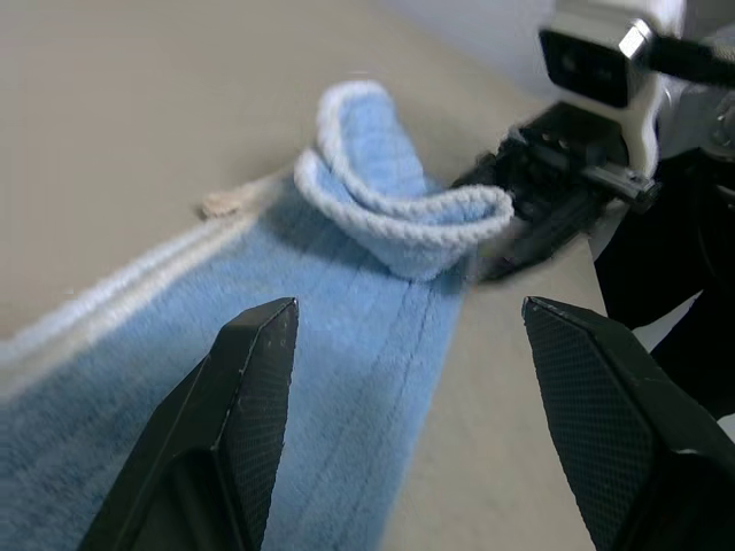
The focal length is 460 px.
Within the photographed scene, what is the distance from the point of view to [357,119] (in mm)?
196

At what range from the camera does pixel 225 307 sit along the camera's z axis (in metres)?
0.156

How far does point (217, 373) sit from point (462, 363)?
145 millimetres

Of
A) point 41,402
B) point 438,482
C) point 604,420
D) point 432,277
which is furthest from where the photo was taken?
point 432,277

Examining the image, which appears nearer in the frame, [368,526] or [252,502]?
[252,502]

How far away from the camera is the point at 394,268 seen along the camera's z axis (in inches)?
7.77

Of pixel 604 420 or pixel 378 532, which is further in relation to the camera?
pixel 378 532

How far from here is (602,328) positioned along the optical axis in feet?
0.254

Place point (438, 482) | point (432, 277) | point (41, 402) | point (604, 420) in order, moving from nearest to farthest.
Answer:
point (604, 420)
point (41, 402)
point (438, 482)
point (432, 277)

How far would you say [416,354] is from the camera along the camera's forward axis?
180 millimetres

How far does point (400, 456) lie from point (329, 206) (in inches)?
3.59

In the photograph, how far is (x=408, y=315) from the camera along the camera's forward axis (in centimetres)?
19.3

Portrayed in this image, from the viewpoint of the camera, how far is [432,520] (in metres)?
0.141

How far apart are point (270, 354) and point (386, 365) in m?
0.091

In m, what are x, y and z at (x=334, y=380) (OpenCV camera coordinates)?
(-0.011, 0.035, 0.152)

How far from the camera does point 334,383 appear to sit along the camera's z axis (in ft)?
0.497

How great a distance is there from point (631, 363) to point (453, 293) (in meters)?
0.150

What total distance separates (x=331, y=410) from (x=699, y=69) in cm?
18.1

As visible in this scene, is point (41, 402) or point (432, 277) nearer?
point (41, 402)

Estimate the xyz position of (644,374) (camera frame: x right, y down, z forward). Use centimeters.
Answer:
(4.1, 1.4, 6.7)

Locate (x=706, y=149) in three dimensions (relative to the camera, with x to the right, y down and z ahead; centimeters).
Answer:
(20.4, -7.7, 26.9)

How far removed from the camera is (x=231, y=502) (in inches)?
2.46

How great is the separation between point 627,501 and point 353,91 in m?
0.177
